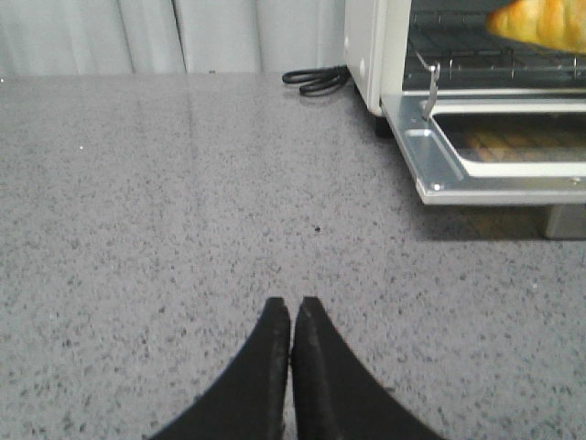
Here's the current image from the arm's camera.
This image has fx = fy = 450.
Prompt: Check: the bread near column 550, row 23 lies to the left of the end effector?
A) Yes B) No
Response: B

Prompt: how should the end effector move to reach the white appliance, relative to itself
A) 5.9 inches right, 0.6 inches up and 9.9 inches forward B) 5.9 inches left, 0.6 inches up and 9.9 inches forward
Response: A

Prompt: Forward gap along the tool axis between gripper tips and the bread near column 550, row 23?
A) 5.0 inches B) 10.3 inches
Response: B

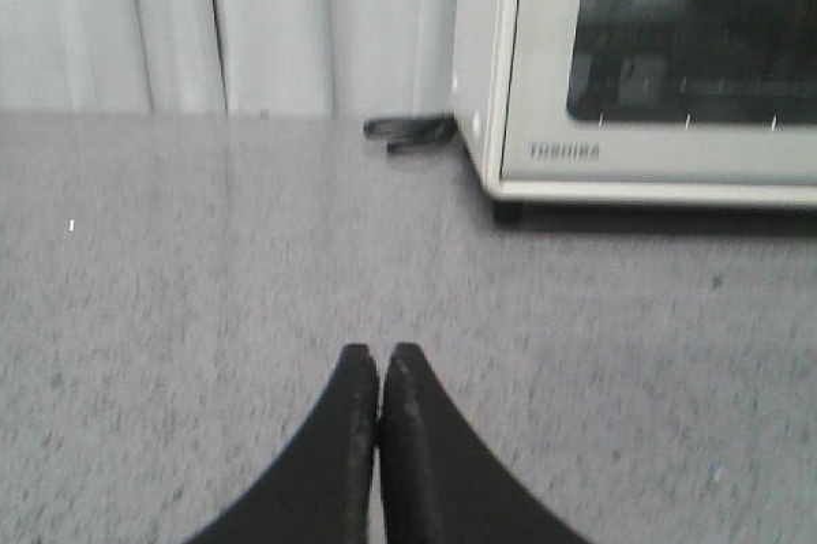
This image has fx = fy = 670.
Prompt: Check: the white appliance lies to the left of the end effector?
A) Yes B) No
Response: B

Prompt: Forward gap along the tool axis between gripper tips and the white appliance?
A) 10.8 inches B) 7.3 inches C) 16.0 inches
Response: A

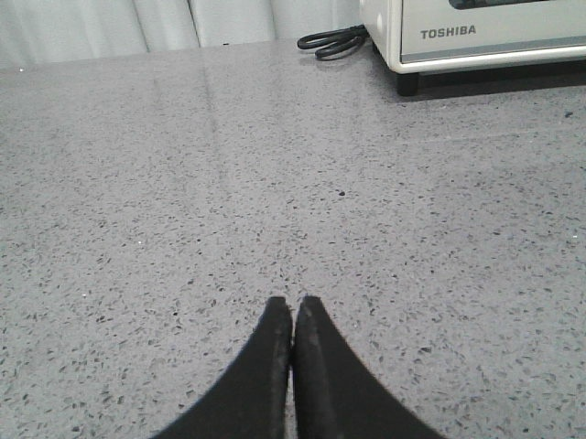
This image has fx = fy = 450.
Prompt: Check: the white appliance lies to the left of the end effector?
A) Yes B) No
Response: B

Prompt: Forward gap along the tool axis between gripper tips and the white appliance?
A) 10.7 inches B) 21.8 inches
Response: A

